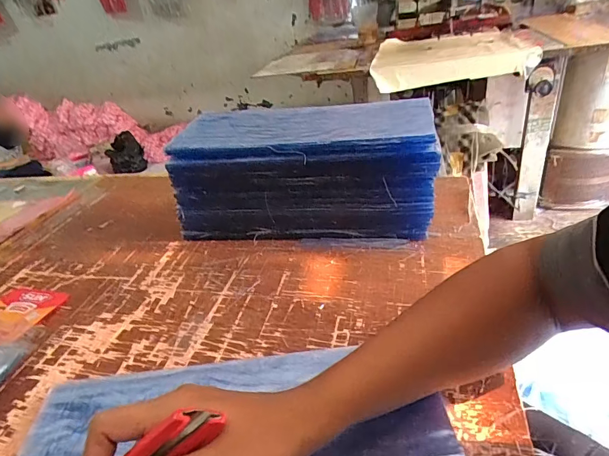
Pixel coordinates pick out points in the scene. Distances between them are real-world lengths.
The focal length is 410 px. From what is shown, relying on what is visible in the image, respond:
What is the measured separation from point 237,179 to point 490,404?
1.332ft

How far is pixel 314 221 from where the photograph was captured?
60.0 centimetres

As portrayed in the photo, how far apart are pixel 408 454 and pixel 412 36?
6.441ft

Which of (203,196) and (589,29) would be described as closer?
(203,196)

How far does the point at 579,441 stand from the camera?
20.62 inches

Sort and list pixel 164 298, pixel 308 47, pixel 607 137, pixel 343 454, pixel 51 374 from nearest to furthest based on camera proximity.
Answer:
pixel 343 454 < pixel 51 374 < pixel 164 298 < pixel 607 137 < pixel 308 47

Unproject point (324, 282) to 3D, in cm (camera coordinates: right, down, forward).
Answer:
(2.5, 7.1, 52.8)

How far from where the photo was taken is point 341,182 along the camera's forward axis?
0.552 m

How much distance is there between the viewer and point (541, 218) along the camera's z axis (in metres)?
2.097

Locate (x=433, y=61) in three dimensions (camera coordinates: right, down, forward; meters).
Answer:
(0.530, -0.684, 1.681)

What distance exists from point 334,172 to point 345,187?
0.028 metres

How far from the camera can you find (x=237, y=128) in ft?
2.062

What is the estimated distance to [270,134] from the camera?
0.593 m

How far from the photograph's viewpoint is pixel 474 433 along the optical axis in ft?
1.136

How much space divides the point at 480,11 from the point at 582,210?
117.3 cm

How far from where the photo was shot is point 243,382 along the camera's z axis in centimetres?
39.5

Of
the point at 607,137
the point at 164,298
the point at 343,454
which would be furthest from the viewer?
the point at 607,137

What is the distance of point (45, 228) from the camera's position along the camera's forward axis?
0.737 meters

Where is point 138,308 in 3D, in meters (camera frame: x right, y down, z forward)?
(-0.213, 0.103, 0.525)

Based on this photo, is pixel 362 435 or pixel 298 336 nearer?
pixel 362 435

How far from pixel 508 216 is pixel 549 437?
172.1cm

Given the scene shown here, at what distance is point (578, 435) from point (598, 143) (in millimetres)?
1886

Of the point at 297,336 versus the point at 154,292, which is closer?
the point at 297,336
